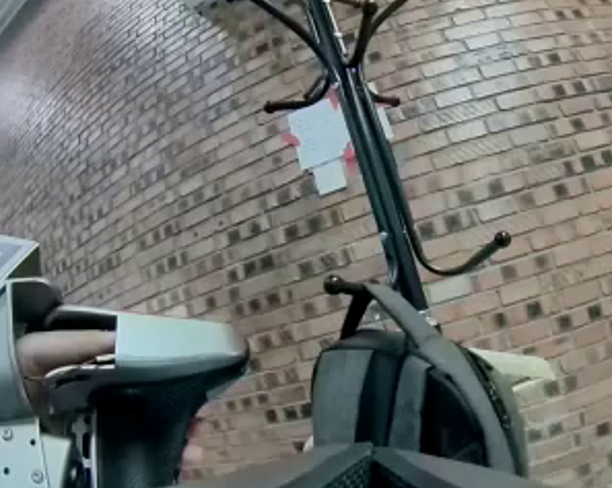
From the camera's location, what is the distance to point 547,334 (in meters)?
0.67

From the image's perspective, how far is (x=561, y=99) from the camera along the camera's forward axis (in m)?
0.73

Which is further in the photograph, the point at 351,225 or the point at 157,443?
the point at 351,225

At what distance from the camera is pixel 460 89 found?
85.5 cm

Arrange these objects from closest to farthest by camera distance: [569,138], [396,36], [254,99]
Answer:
[569,138], [396,36], [254,99]

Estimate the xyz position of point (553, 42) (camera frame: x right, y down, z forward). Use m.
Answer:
(0.757, -0.715, 0.756)

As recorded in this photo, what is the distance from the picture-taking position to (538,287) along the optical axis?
27.51 inches

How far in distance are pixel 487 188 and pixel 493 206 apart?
5.7cm

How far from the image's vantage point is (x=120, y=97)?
4.710 ft

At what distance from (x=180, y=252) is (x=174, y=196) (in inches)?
8.50

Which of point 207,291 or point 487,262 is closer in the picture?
point 487,262

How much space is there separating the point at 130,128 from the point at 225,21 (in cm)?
60.7

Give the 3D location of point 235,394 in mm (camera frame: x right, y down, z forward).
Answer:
(-257, 503, 1001)

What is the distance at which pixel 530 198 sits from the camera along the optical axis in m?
0.74

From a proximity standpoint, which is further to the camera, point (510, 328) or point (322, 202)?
point (322, 202)

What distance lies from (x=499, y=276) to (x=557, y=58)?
75.9 centimetres

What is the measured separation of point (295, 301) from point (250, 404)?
0.39 metres

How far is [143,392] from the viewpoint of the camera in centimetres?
15.7

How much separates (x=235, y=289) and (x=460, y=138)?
0.85 metres

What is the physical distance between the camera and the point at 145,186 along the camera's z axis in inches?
49.97

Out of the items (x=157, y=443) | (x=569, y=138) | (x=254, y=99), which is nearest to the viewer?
(x=157, y=443)

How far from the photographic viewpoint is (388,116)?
92.9 centimetres

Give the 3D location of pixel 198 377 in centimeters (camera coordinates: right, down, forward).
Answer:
(-6.2, 7.2, 16.3)
